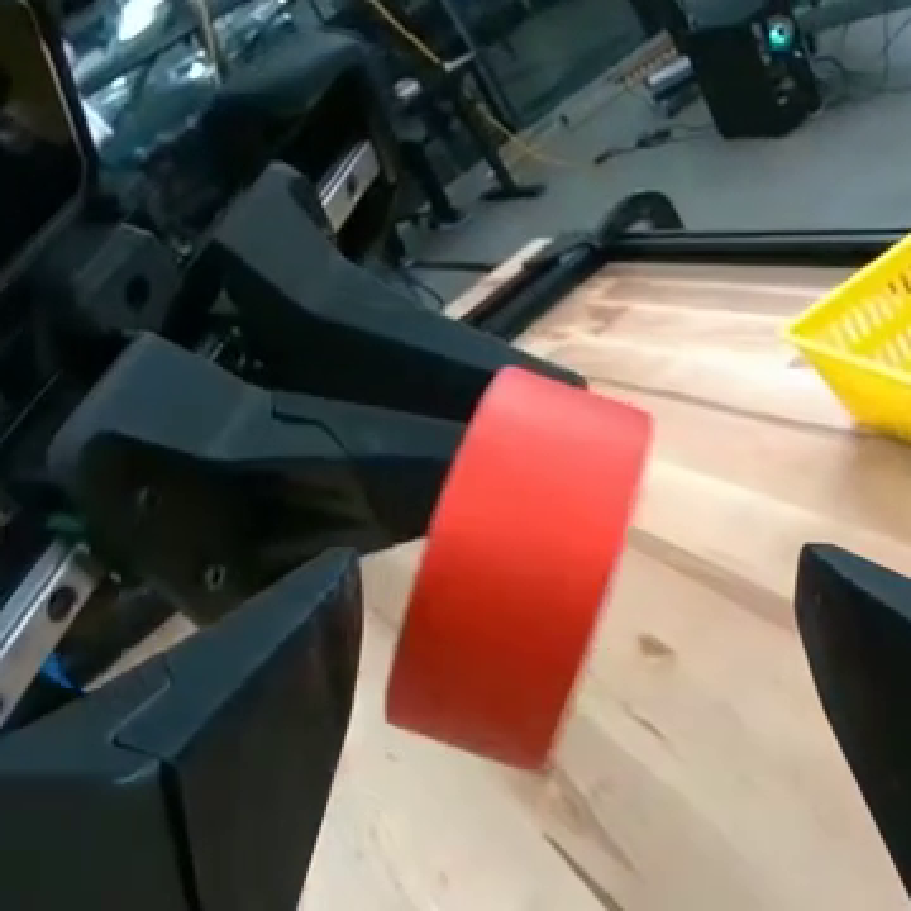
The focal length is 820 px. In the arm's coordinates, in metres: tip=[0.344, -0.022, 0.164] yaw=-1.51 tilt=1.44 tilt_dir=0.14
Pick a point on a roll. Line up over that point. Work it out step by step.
Roll: pixel (525, 557)
Spot straight below the gripper: (604, 594)
Offset right in the image ≈ -0.003 m
Offset up in the image ≈ -0.007 m (as if seen from straight overhead; perspective puts the point's pixel above the landing spot)
Image right, in the arm's axes = (cos(yaw), sin(yaw)) = (cos(-1.51), sin(-1.51)) = (0.061, -0.998)
Image up, in the arm's axes = (-sin(yaw), cos(yaw)) = (0.998, 0.061)
Move = offset right × image right + offset up × image up = -0.003 × (0.061, -0.998) + (-0.007) × (0.998, 0.061) = (-0.007, 0.003) m
Goal = tip + move = (0.344, -0.022) + (-0.007, 0.003) = (0.337, -0.019) m
Length of the move = √((-0.007)² + 0.003²) = 0.008 m
Already lined up (within 0.02 m)? 0.008 < 0.02, so yes
